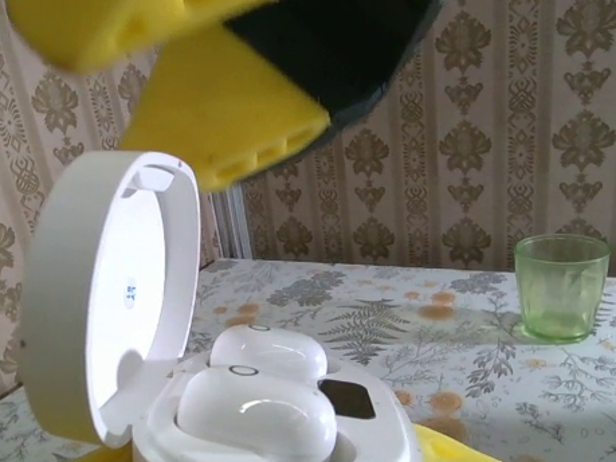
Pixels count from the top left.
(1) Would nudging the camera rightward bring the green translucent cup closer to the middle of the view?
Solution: Yes.
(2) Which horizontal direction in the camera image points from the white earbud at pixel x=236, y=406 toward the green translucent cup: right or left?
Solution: Right.
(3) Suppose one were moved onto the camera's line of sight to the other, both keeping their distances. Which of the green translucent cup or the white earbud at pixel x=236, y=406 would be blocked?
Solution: The green translucent cup.
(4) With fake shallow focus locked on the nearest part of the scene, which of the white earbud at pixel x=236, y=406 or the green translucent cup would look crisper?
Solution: The white earbud.
